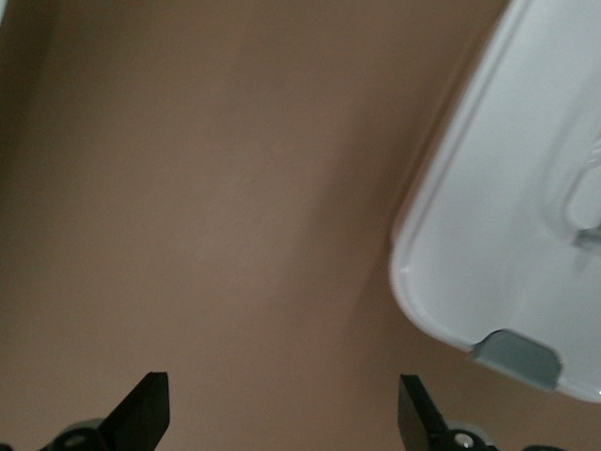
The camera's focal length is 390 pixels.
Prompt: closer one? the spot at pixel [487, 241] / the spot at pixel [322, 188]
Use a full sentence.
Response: In this photo, of the spot at pixel [487, 241] and the spot at pixel [322, 188], the one closer to the camera is the spot at pixel [487, 241].

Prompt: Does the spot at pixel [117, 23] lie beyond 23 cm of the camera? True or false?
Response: true

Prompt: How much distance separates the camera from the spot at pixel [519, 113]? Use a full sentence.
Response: The spot at pixel [519, 113] appears at a camera distance of 25.8 cm.

